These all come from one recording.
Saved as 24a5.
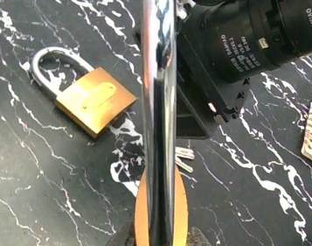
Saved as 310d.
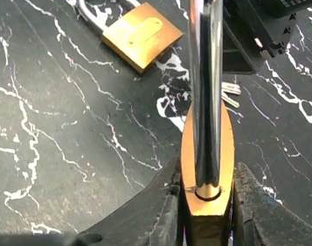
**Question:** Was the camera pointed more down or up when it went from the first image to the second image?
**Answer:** down

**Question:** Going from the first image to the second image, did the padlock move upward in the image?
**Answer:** yes

